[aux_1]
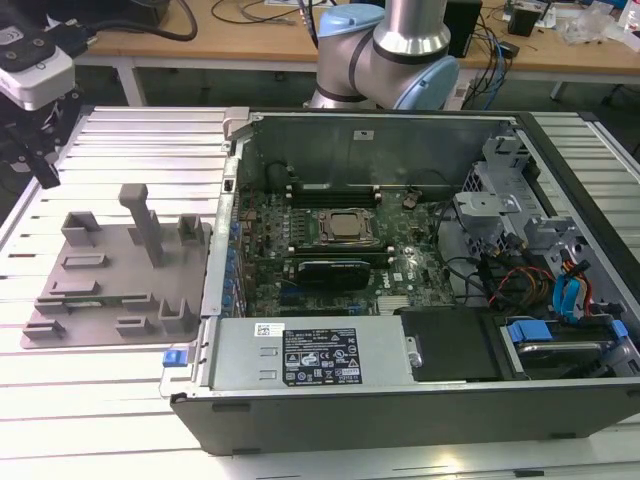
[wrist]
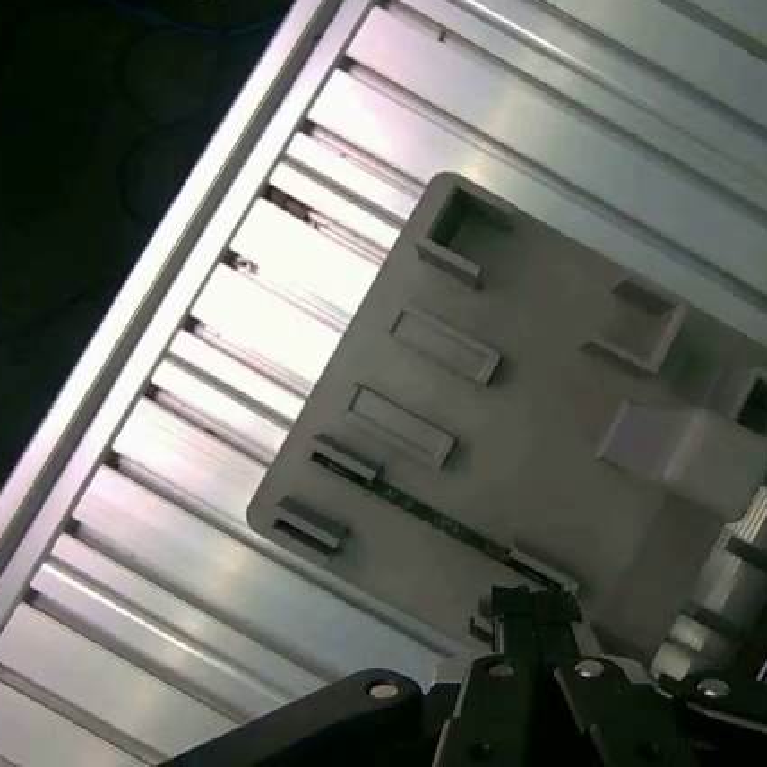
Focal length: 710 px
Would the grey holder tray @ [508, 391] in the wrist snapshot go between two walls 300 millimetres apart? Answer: Yes.
